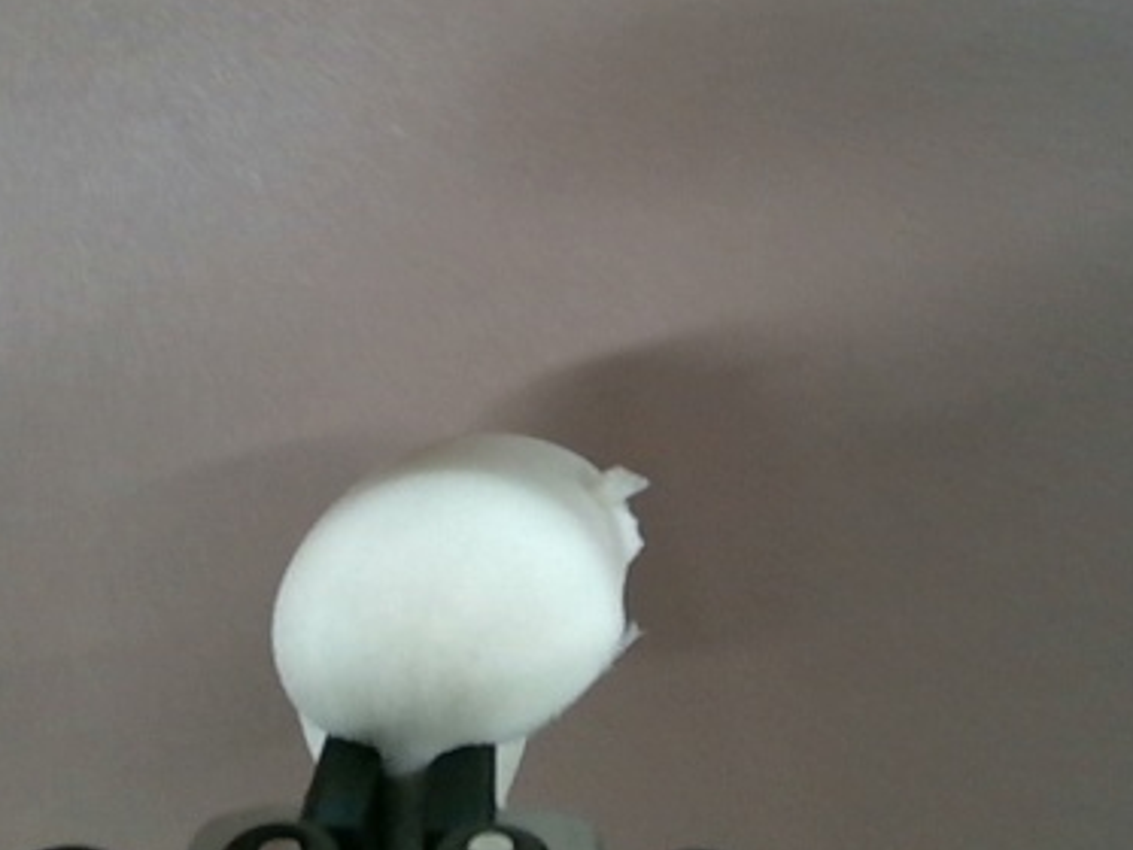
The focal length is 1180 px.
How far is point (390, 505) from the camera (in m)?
0.15
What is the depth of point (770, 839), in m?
0.23
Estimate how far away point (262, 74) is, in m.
0.21
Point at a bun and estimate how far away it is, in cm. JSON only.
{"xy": [451, 605], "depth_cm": 14.5}
